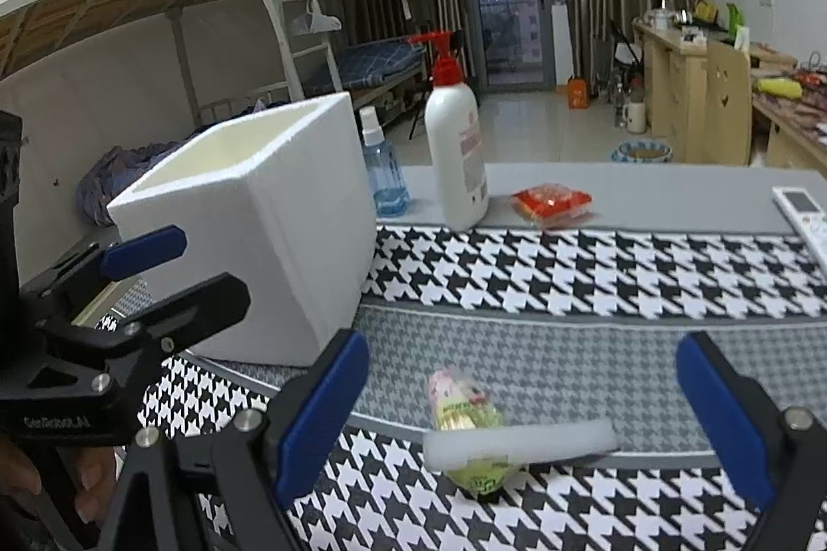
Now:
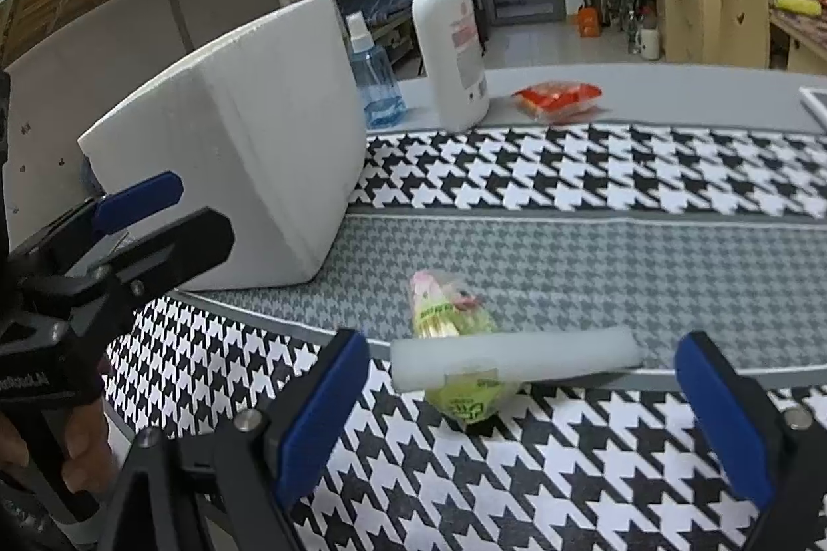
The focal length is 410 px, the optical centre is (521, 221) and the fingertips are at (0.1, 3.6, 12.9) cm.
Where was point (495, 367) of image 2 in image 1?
[506, 453]
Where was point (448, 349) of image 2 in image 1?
[469, 439]
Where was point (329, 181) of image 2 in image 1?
[346, 273]
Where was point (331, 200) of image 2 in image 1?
[348, 290]
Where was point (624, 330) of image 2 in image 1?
[605, 421]
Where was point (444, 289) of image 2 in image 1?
[459, 386]
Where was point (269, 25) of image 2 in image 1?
[301, 134]
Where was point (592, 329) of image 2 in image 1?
[579, 420]
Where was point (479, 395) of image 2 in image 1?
[493, 474]
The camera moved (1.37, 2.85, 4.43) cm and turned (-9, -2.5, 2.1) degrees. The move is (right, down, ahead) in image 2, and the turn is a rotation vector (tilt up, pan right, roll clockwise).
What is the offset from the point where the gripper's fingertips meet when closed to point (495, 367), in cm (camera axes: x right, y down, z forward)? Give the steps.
Same point in image 1: (506, 453)
Lens distortion: large, but it has little effect on this depth
Without the rotation = (506, 453) rotated by (9, 2.5, -2.1) degrees = (531, 374)
Parallax in x = 531 − 495 = 36 px
Pixels from centre = 531 − 521 = 10 px
Depth = (focal length × move right − pixels from centre × move ahead) ÷ parallax = (410 × 1.37 − 10 × 4.43) ÷ 36 = (561.7 − 44.3) ÷ 36 = 517.4 ÷ 36 = 14.4 cm
Right of the camera ≈ -1.0 cm
Down from the camera ≈ 5.4 cm
Offset = (right, down, depth) − fingertips = (-1.0, 5.4, 14.4) − (0.1, 3.6, 12.9) = (-1.1, 1.8, 1.5) cm
Is that point where the fingertips would close? no
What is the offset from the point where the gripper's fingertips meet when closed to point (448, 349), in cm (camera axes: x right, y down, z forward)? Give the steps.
Same point in image 1: (469, 439)
Lens distortion: large, but it has little effect on this depth
Without the rotation = (469, 439) rotated by (9, 2.5, -2.1) degrees = (496, 363)
Parallax in x = 496 − 448 = 48 px
Pixels from centre = 496 − 521 = -25 px
Depth = (focal length × move right − pixels from centre × move ahead) ÷ parallax = (410 × 1.37 − (-25) × 4.43) ÷ 48 = (561.7 − (-110.75)) ÷ 48 = 672.45 ÷ 48 = 14.0 cm
Right of the camera ≈ -2.6 cm
Down from the camera ≈ 4.6 cm
Offset = (right, down, depth) − fingertips = (-2.6, 4.6, 14.0) − (0.1, 3.6, 12.9) = (-2.7, 1.0, 1.1) cm
Is that point where the fingertips would close? maybe
